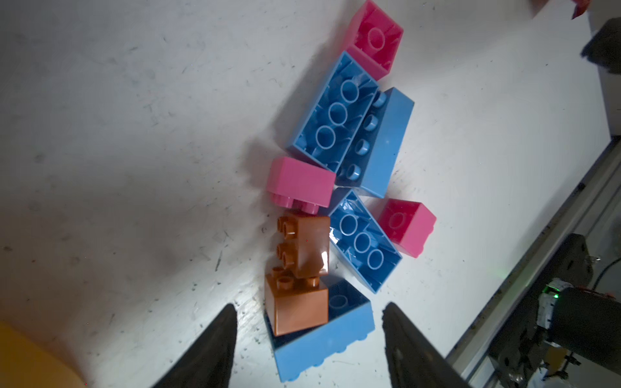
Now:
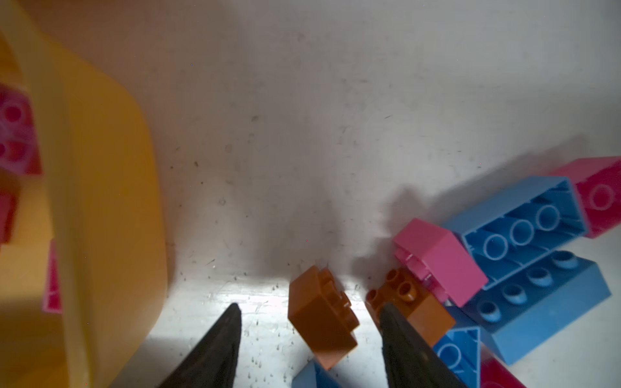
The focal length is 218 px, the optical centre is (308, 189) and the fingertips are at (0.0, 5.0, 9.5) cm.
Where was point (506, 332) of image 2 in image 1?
[366, 177]
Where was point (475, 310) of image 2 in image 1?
[347, 180]
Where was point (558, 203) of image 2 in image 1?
[351, 71]
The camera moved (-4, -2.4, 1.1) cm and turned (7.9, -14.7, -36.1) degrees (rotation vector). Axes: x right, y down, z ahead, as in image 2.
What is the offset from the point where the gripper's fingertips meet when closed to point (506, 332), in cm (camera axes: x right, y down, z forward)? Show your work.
Same point in image 1: (366, 177)
Lens distortion: small
Corrected for the turn = (366, 177) rotated by (-7.9, 14.7, 36.1) degrees = (415, 265)
Disparity in x = 415 − 506 = -91 px
Pixels from centre = 415 − 308 = 107 px
Depth = (focal length × move right − pixels from centre × move ahead) / disparity = (218 × (-4) − 107 × 1.1) / (-91) = (-872 − 117.7) / (-91) = -989.7 / (-91) = 10.9 cm
Right of the camera ≈ 9.9 cm
Down from the camera ≈ 6.7 cm
From the fingertips = (right, down, depth) − fingertips = (9.9, 6.7, 10.9) − (0.0, 5.0, 9.5) = (9.9, 1.7, 1.4) cm
Would the fingertips close on that exact spot? no
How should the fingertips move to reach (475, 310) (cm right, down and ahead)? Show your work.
Same point in image 1: (347, 180)
Lens distortion: small
Corrected for the turn = (347, 180) rotated by (-7.9, 14.7, 36.1) degrees = (394, 254)
Disparity in x = 394 − 475 = -81 px
Pixels from centre = 394 − 308 = 86 px
Depth = (focal length × move right − pixels from centre × move ahead) / disparity = (218 × (-4) − 86 × 1.1) / (-81) = (-872 − 94.6) / (-81) = -966.6 / (-81) = 11.9 cm
Right of the camera ≈ 9.1 cm
Down from the camera ≈ 6.2 cm
From the fingertips = (right, down, depth) − fingertips = (9.1, 6.2, 11.9) − (0.0, 5.0, 9.5) = (9.1, 1.2, 2.4) cm
Would the fingertips close on that exact spot? no
